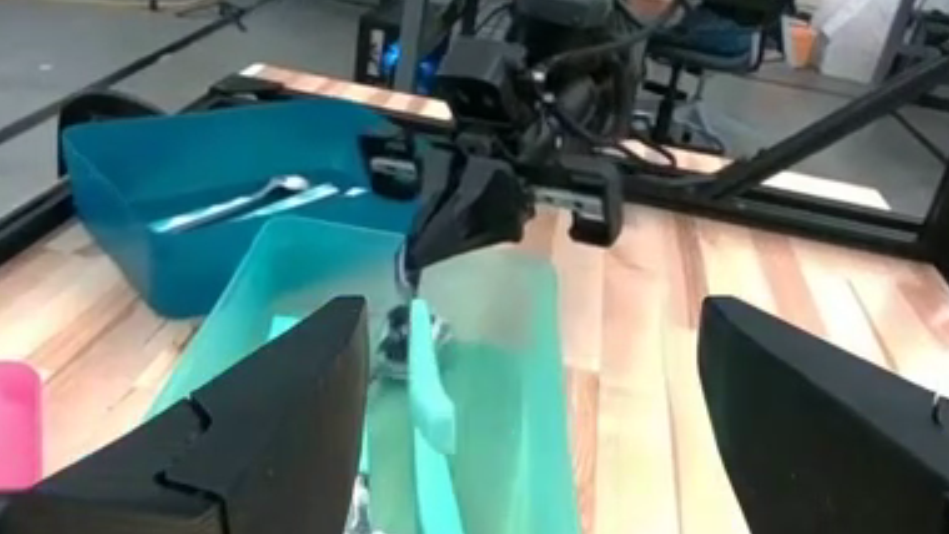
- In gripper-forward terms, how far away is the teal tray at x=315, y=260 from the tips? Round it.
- Roughly 37 cm ahead of the tips.
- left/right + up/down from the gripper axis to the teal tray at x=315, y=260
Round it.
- The gripper should go 10 cm left and 16 cm down.
